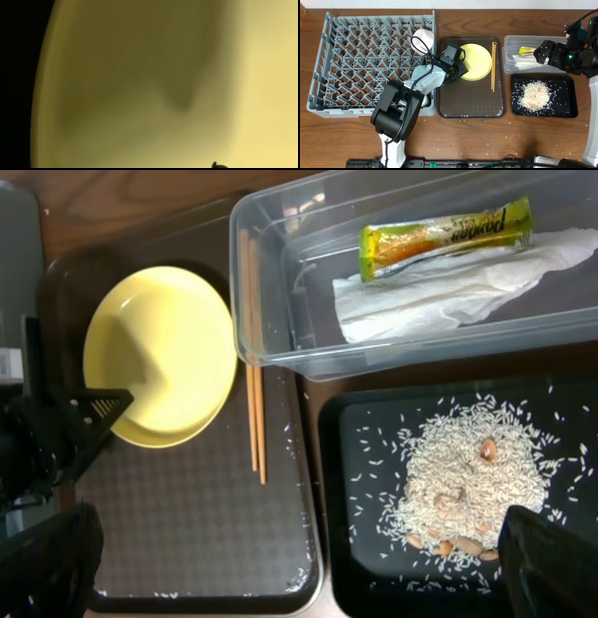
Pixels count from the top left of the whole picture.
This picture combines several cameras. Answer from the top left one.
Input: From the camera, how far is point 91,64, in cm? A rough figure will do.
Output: The camera is 9 cm from point 91,64.
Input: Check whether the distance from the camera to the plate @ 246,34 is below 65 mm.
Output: No
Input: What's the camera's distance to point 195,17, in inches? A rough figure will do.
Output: About 4 in.
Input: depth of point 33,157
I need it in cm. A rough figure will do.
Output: The camera is 9 cm from point 33,157.
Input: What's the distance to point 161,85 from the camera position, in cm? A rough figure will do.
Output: Approximately 11 cm.
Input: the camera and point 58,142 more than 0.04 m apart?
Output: Yes
